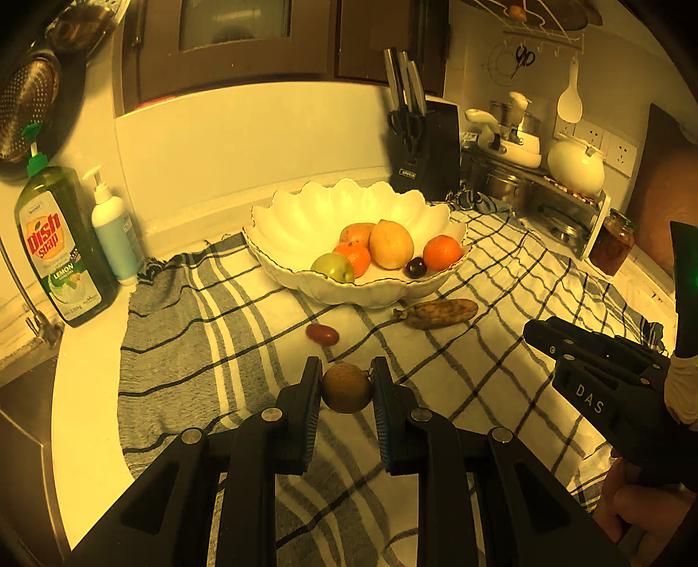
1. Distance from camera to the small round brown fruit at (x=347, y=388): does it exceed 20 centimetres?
no
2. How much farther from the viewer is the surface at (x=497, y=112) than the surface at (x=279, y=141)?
6.2 centimetres
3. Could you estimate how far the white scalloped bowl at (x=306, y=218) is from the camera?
40.5 centimetres
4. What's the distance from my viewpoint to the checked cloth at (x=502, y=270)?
37.1 centimetres
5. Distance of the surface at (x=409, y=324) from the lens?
28.4 centimetres
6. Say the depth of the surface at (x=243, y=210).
42.4 centimetres
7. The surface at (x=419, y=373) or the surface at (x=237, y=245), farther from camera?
the surface at (x=237, y=245)
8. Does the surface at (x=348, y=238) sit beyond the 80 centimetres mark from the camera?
no
